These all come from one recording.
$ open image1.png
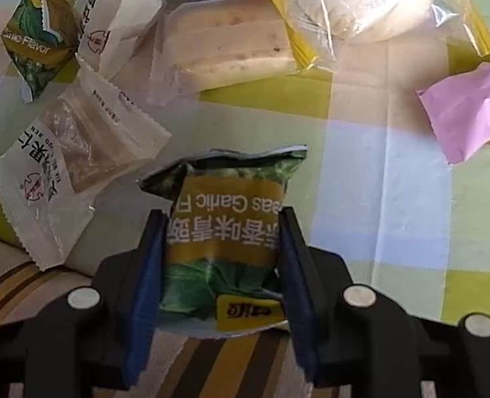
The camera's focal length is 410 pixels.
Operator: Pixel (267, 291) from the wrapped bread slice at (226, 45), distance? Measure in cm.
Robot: 10.2 cm
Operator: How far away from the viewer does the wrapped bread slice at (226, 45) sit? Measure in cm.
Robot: 15.9 cm
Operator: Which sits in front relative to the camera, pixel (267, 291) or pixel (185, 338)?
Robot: pixel (267, 291)
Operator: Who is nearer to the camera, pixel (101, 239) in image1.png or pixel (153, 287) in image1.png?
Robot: pixel (153, 287) in image1.png
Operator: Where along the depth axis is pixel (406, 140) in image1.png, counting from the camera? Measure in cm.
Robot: 16.2 cm
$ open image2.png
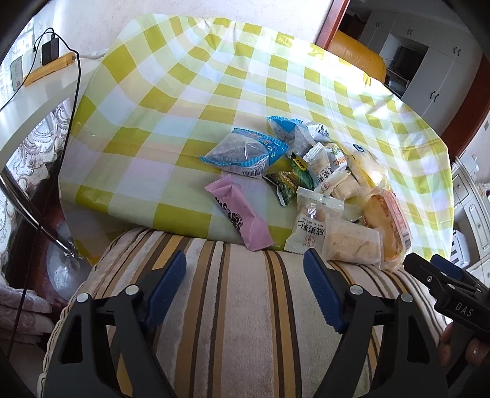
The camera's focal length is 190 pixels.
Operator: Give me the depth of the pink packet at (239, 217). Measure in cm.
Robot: 18.2 cm
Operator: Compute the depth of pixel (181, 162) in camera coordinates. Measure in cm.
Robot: 21.8 cm
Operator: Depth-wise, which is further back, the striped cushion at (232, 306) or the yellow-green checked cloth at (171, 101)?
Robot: the yellow-green checked cloth
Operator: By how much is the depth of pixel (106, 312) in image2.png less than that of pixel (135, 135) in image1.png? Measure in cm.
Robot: 9.4 cm
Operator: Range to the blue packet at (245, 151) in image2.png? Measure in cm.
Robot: 19.4 cm
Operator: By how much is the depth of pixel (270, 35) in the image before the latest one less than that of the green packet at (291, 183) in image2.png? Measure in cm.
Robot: 5.8 cm
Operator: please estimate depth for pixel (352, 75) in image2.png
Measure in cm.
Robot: 47.6 cm
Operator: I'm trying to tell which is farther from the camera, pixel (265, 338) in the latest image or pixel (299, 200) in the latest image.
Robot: pixel (299, 200) in the latest image
